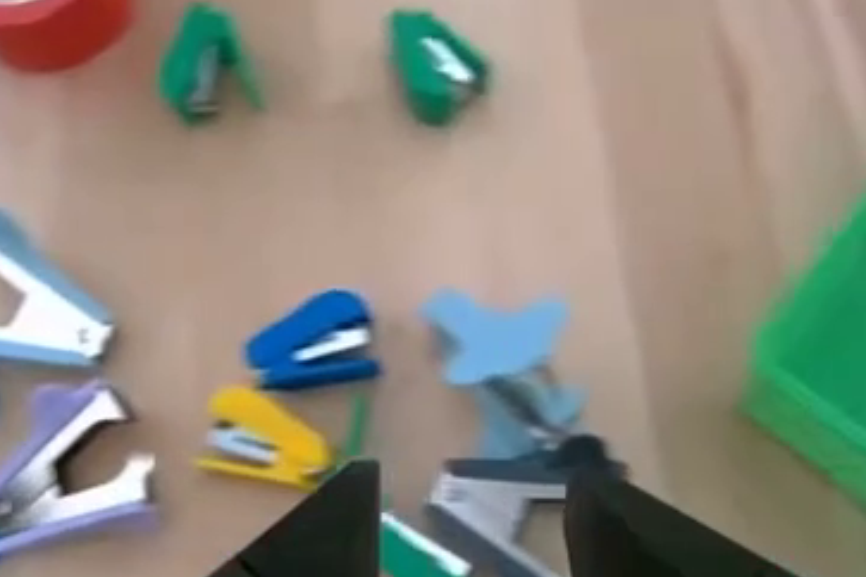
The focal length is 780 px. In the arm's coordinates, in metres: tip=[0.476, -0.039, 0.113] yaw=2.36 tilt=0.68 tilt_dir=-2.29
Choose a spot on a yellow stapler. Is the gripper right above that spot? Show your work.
Yellow stapler: pixel (266, 447)
Going straight down, the gripper lands at: (470, 562)
Error right in the image ≈ -0.058 m
Error up in the image ≈ 0.033 m
Image right, in the arm's axes = (cos(yaw), sin(yaw)) = (cos(2.36), sin(2.36)) = (-0.710, 0.704)
Image up, in the arm's axes = (-sin(yaw), cos(yaw)) = (-0.704, -0.710)
Move = error right × image right + error up × image up = -0.058 × (-0.710, 0.704) + 0.033 × (-0.704, -0.710) = (0.018, -0.064) m
Goal = tip + move = (0.476, -0.039) + (0.018, -0.064) = (0.494, -0.103) m
Length of the move = √(0.018² + (-0.064)²) = 0.066 m
Lined up (within 0.02 m)? 0.066 ≥ 0.02, so no
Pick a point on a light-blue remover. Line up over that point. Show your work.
Light-blue remover: pixel (499, 337)
Going straight down, the gripper lands at: (470, 562)
Error right in the image ≈ 0.009 m
Error up in the image ≈ 0.055 m
Image right, in the arm's axes = (cos(yaw), sin(yaw)) = (cos(2.36), sin(2.36)) = (-0.710, 0.704)
Image up, in the arm's axes = (-sin(yaw), cos(yaw)) = (-0.704, -0.710)
Move = error right × image right + error up × image up = 0.009 × (-0.710, 0.704) + 0.055 × (-0.704, -0.710) = (-0.045, -0.033) m
Goal = tip + move = (0.476, -0.039) + (-0.045, -0.033) = (0.431, -0.072) m
Length of the move = √((-0.045)² + (-0.033)²) = 0.056 m
Already lined up (within 0.02 m)? 0.056 ≥ 0.02, so no
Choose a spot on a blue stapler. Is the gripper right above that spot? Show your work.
Blue stapler: pixel (313, 339)
Going straight down, the gripper lands at: (470, 562)
Error right in the image ≈ -0.045 m
Error up in the image ≈ 0.065 m
Image right, in the arm's axes = (cos(yaw), sin(yaw)) = (cos(2.36), sin(2.36)) = (-0.710, 0.704)
Image up, in the arm's axes = (-sin(yaw), cos(yaw)) = (-0.704, -0.710)
Move = error right × image right + error up × image up = -0.045 × (-0.710, 0.704) + 0.065 × (-0.704, -0.710) = (-0.014, -0.078) m
Goal = tip + move = (0.476, -0.039) + (-0.014, -0.078) = (0.462, -0.117) m
Length of the move = √((-0.014)² + (-0.078)²) = 0.079 m
Lined up (within 0.02 m)? 0.079 ≥ 0.02, so no
